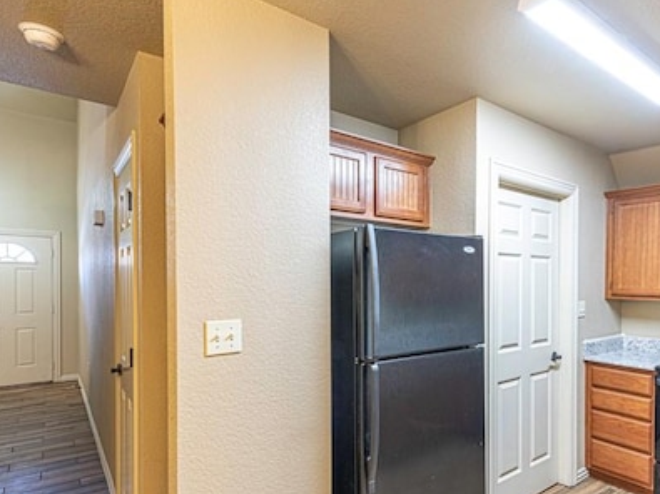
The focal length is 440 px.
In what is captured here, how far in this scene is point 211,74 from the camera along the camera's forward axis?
1695 millimetres

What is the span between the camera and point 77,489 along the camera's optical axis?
10.7 feet

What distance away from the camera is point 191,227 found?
160cm

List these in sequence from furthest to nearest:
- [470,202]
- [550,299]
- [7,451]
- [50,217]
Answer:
[50,217]
[7,451]
[550,299]
[470,202]

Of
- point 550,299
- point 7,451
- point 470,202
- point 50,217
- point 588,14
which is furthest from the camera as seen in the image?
point 50,217

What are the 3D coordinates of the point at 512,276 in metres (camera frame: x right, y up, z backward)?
(1.20, -0.19, -2.68)

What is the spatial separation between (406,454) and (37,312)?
6.52 metres

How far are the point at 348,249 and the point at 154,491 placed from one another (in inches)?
56.1

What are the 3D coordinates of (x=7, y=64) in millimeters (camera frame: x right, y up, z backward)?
(-1480, 844, -2409)

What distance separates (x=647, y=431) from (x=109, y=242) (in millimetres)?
3805

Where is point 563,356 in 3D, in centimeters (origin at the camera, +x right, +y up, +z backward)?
(172, -80, -291)

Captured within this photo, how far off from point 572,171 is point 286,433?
2659mm

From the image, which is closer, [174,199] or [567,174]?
[174,199]

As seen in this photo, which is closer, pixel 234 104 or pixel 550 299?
pixel 234 104

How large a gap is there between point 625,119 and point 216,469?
9.78 feet

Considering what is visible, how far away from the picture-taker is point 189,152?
1630mm

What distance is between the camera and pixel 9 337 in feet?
21.4

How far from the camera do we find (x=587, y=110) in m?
2.52

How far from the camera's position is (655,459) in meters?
2.48

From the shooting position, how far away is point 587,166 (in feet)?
10.2

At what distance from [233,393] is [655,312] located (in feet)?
11.0

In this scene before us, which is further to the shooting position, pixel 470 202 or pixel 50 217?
pixel 50 217

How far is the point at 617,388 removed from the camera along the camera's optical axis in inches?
109
